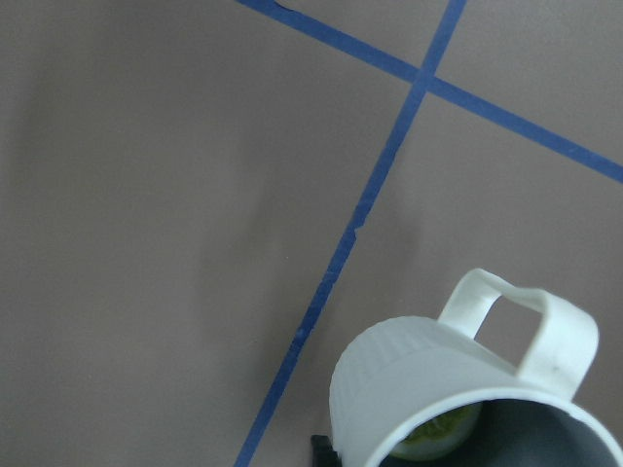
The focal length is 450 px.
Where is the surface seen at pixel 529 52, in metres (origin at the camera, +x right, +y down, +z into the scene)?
(0.134, -0.114, 0.278)

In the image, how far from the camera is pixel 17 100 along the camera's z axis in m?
0.273

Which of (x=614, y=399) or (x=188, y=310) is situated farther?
(x=614, y=399)

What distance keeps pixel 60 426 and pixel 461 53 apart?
369 millimetres

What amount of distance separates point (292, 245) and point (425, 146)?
107mm

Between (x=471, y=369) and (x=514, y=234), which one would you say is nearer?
(x=471, y=369)

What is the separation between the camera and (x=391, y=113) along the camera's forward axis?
0.283 meters

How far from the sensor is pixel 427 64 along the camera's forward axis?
0.911 ft

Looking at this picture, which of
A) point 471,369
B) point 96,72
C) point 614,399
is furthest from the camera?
point 614,399

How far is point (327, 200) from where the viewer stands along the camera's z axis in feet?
0.963

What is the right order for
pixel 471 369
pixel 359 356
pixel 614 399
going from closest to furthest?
1. pixel 471 369
2. pixel 359 356
3. pixel 614 399

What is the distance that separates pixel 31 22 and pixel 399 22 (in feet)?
0.714

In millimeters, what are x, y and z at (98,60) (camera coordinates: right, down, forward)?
(-127, -105, 270)

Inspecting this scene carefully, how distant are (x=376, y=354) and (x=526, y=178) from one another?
193 millimetres

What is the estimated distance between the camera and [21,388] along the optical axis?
12.34 inches

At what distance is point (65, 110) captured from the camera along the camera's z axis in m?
0.276

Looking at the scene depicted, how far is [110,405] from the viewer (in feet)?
1.045

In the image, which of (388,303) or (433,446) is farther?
(388,303)

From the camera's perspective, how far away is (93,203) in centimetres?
28.8

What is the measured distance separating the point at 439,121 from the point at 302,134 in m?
0.087

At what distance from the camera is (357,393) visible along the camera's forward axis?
15.0cm

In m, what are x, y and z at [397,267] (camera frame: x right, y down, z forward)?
(0.058, 0.021, 0.305)

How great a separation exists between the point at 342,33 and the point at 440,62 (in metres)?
0.063
